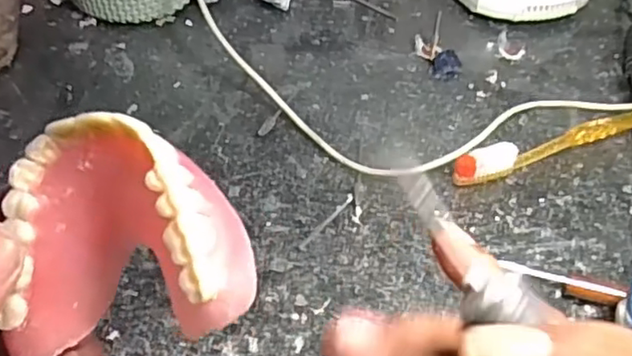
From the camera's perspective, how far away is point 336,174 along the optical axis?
0.355 m

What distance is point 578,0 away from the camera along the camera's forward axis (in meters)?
0.447

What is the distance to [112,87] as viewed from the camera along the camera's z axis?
395mm

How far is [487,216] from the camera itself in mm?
340

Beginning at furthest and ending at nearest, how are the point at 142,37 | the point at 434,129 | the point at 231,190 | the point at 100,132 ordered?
the point at 142,37 → the point at 434,129 → the point at 231,190 → the point at 100,132

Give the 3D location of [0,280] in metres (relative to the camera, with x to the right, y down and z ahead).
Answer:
(-0.070, 0.023, 0.146)

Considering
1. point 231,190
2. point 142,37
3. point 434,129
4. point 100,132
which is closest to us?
point 100,132

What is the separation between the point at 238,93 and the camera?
39.4cm

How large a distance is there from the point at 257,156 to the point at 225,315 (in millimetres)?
224

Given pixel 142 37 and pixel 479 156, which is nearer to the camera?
pixel 479 156

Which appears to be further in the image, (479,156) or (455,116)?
(455,116)

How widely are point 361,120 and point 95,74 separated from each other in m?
0.167

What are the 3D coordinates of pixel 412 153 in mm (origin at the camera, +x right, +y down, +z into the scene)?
(57, -15, 369)

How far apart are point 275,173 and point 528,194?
0.142 meters

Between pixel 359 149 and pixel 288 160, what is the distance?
42 mm

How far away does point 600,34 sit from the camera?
45.3cm

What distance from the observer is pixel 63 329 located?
0.522ft

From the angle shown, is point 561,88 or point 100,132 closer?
point 100,132

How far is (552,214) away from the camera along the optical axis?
0.342m

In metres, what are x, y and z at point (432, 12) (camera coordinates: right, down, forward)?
(0.086, -0.122, 0.462)

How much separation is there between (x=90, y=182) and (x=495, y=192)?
0.816ft

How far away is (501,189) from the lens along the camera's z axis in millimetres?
352

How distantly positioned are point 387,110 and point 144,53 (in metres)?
0.161
